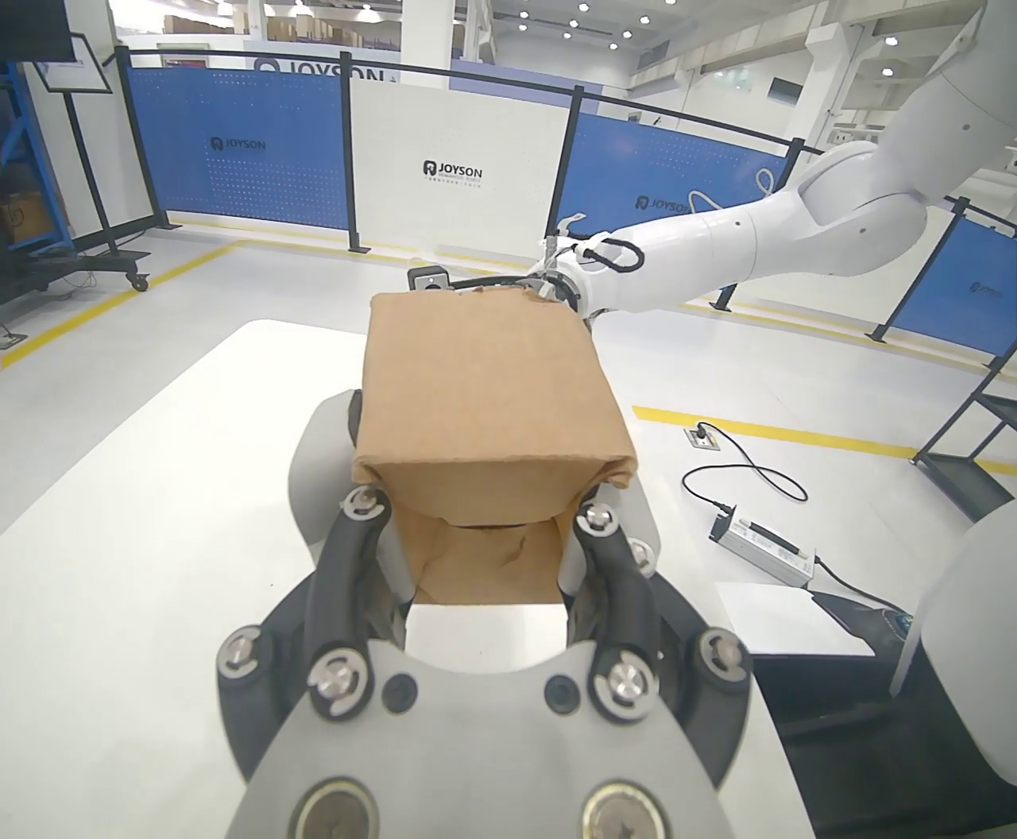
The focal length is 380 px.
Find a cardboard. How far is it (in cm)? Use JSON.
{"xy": [493, 420], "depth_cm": 10.0}
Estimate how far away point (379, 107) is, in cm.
232.3
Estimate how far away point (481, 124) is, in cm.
236.3
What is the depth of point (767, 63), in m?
3.81
